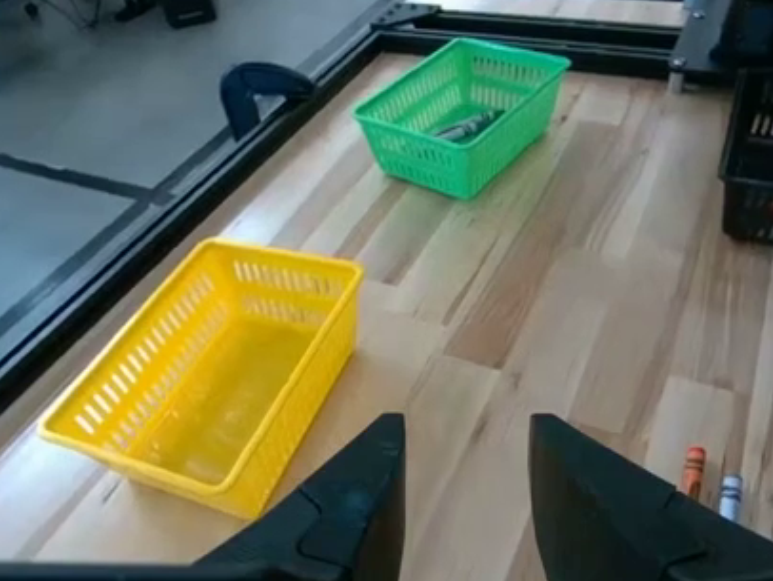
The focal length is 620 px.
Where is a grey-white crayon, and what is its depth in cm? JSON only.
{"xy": [732, 482], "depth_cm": 29.1}
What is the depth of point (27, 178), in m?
2.340
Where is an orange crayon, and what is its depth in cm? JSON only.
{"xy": [693, 458], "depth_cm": 30.4}
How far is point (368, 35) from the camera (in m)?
0.663
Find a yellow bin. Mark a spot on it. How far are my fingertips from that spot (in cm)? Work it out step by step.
Where the fingertips would meet: at (474, 446), depth: about 11.0 cm
Yellow bin: at (191, 406), depth: about 36.4 cm
Ahead = object depth - fingertip depth = 36.4 - 11.0 = 25.4 cm
Right of the fingertips: about -14.4 cm
Down from the fingertips: about 2.1 cm
Straight-line distance = sqrt(ahead^2 + right^2 + down^2) = sqrt(25.4^2 + (-14.4)^2 + 2.1^2) = 29.3 cm
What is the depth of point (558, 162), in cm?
49.7
